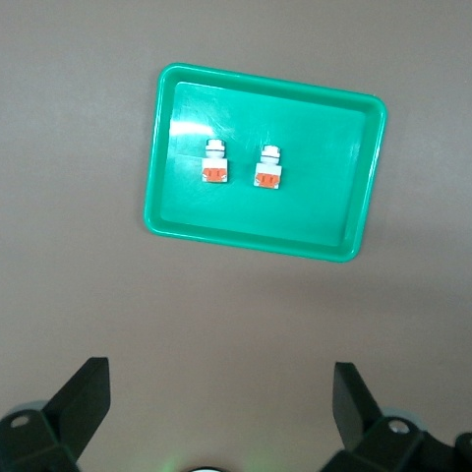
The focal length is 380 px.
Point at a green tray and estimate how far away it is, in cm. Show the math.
Location: (326, 130)
Edge pixels: (152, 146), (372, 182)
Span in the image = √((372 - 152)² + (182 - 146)²) = 223 px
Actual span ≈ 33.5 cm
Distance = focal length · actual span / span in the image = 380 · 33.5 / 223 = 57.1 cm
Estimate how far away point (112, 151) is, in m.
0.58
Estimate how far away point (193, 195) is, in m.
0.60
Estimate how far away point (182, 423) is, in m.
0.67
